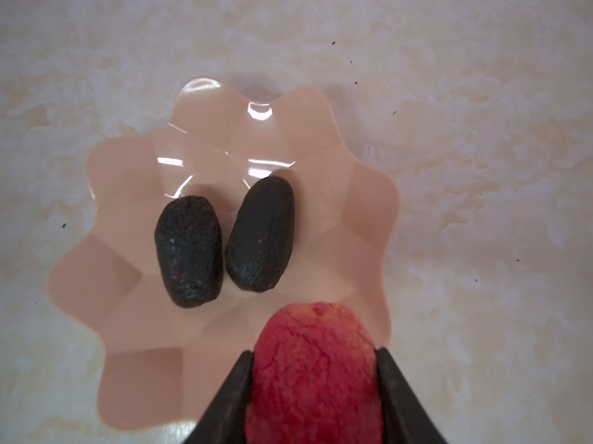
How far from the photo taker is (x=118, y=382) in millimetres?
179

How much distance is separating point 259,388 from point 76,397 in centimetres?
26.0

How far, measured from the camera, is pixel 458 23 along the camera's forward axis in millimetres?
269

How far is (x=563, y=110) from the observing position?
238 millimetres

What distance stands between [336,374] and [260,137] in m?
0.196

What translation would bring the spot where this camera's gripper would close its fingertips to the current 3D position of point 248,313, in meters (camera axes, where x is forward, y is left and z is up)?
(0.129, 0.047, -0.025)

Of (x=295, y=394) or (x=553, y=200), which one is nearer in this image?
(x=295, y=394)

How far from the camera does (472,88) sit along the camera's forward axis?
0.829 feet

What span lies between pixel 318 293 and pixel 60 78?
1.235 ft

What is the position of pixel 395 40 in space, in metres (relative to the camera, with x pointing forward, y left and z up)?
(0.273, -0.111, 0.191)

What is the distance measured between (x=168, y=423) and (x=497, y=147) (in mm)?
352

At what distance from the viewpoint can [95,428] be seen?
0.753 ft

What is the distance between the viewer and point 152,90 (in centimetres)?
29.3

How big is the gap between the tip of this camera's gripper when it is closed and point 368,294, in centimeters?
9.5

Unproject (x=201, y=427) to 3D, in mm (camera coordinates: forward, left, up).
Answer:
(63, 23, -47)

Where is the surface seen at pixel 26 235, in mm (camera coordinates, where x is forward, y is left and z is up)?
(273, 276, -13)

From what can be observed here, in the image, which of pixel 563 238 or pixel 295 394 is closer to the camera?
pixel 295 394

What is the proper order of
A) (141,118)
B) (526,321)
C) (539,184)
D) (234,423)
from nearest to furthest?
(234,423)
(526,321)
(539,184)
(141,118)

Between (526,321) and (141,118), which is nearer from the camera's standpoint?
(526,321)

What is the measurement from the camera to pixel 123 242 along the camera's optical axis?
218mm

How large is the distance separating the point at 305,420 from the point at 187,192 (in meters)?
0.213

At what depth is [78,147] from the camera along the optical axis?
28.8cm

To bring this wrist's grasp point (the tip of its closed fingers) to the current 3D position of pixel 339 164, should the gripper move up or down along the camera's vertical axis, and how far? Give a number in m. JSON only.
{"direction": "up", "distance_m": 0.095}

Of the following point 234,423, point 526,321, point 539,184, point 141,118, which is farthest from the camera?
point 141,118

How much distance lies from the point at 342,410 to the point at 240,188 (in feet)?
0.661

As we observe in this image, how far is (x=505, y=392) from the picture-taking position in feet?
0.650

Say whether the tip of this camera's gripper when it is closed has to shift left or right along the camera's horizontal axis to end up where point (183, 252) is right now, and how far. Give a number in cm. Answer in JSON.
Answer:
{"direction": "left", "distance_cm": 8.9}
